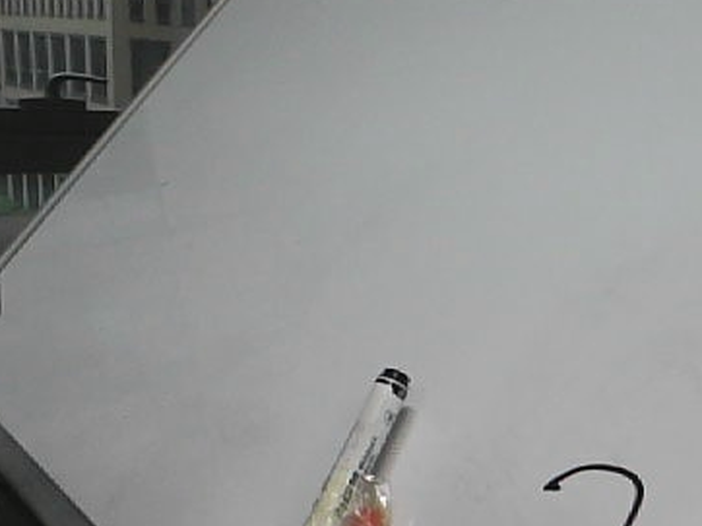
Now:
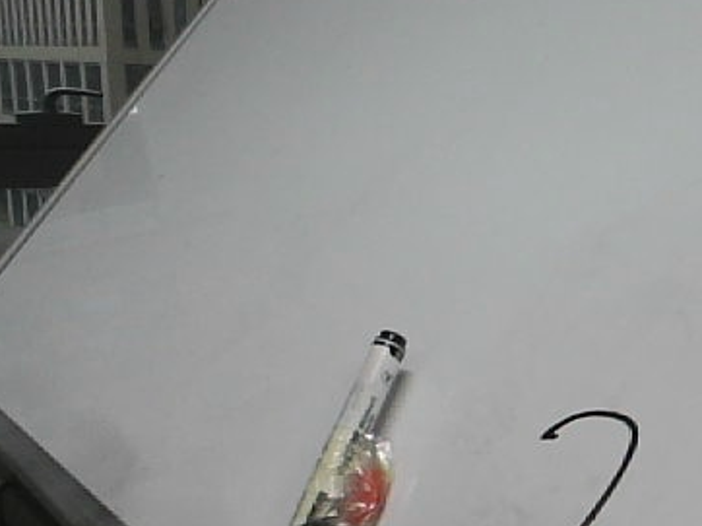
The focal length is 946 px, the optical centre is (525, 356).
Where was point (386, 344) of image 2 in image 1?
[390, 382]
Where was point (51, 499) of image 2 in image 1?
[42, 516]
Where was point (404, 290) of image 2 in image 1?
[408, 323]
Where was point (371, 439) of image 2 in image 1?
[370, 481]
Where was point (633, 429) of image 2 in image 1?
[637, 487]
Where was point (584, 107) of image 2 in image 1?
[597, 146]
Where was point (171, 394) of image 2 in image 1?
[168, 414]
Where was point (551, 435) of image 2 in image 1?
[554, 487]
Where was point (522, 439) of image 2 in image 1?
[524, 489]
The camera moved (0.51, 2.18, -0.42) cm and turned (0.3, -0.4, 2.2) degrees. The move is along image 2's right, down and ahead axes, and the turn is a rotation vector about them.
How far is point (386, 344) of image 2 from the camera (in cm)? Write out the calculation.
Match in image 1: (390, 382)
Lens distortion: small
Without the rotation = (390, 382) rotated by (-0.3, 0.4, -2.2) degrees = (398, 392)
Shift in y = 392 - 344 = 48 px
Pixels from centre = 392 - 356 = 36 px
Depth = (focal length * move down - pixels from centre * move ahead) / shift = (946 * 2.18 - 36 * (-0.42)) / 48 = (2062.28 - (-15.12)) / 48 = 2077.4 / 48 = 43.3 cm
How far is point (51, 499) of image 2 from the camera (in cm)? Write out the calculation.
Match in image 1: (42, 516)
Lens distortion: small
Without the rotation = (42, 516) rotated by (-0.3, 0.4, -2.2) degrees = (56, 539)
Shift in y = 539 - 499 = 40 px
Pixels from centre = 539 - 356 = 183 px
Depth = (focal length * move down - pixels from centre * move ahead) / shift = (946 * 2.18 - 183 * (-0.42)) / 40 = (2062.28 - (-76.86)) / 40 = 2139.14 / 40 = 53.5 cm
